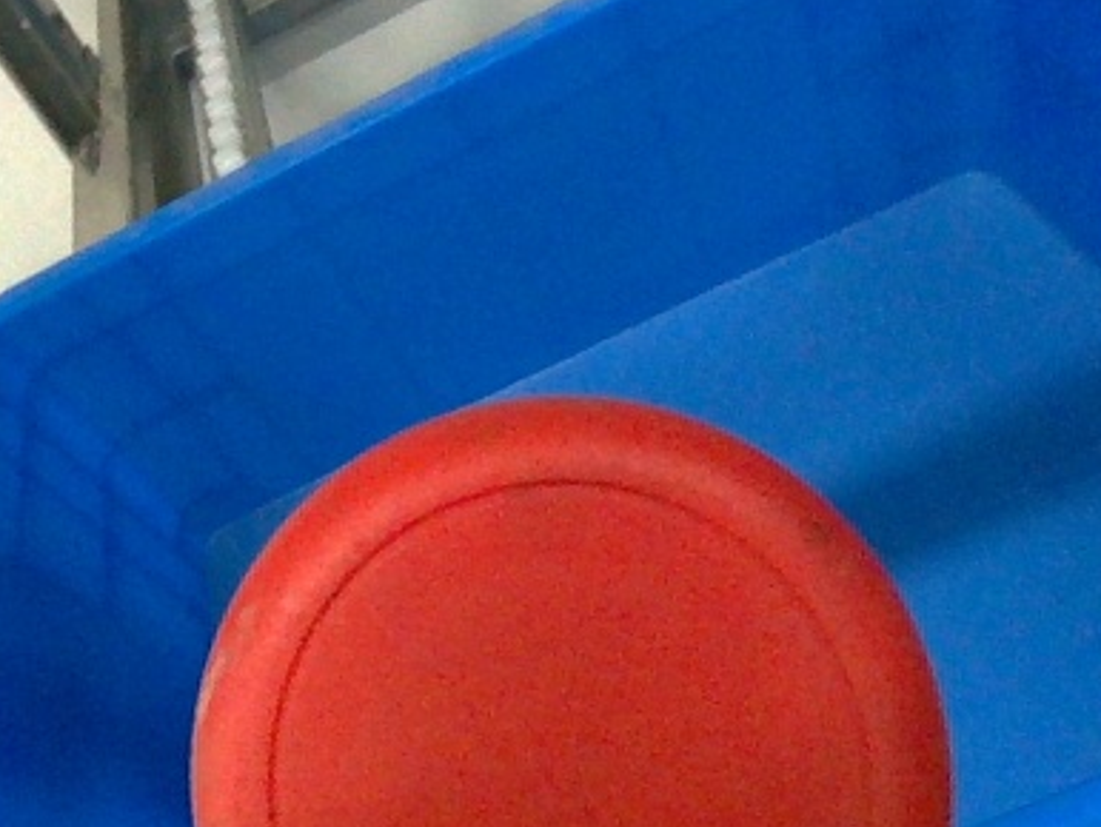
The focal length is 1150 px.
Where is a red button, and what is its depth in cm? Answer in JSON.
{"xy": [571, 759], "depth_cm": 6.1}
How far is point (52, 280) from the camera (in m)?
0.43
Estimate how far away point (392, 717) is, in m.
0.06
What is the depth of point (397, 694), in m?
0.06
